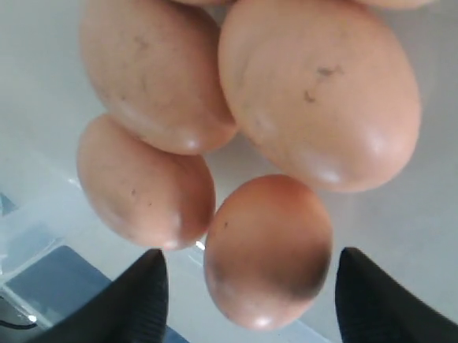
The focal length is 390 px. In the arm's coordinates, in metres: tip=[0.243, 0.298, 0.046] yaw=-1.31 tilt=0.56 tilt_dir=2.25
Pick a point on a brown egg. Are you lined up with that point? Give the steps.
Brown egg: pixel (270, 236)
Going straight down, the gripper lands at: (249, 276)
Gap right in the image ~ 0.004 m
Gap up in the image ~ 0.015 m
Image right, in the arm's axes = (cos(yaw), sin(yaw)) = (cos(-1.31), sin(-1.31)) = (0.258, -0.966)
Image up, in the arm's axes = (-sin(yaw), cos(yaw)) = (0.966, 0.258)
Move = gap right * image right + gap up * image up = 0.004 * (0.258, -0.966) + 0.015 * (0.966, 0.258) = (0.016, 0.000) m
Target = tip + move = (0.243, 0.298) + (0.016, 0.000) = (0.259, 0.298) m
Distance to move = sqrt(0.016**2 + 0.000**2) = 0.016 m
Lined up (within 0.02 m)? 0.016 < 0.02, so yes
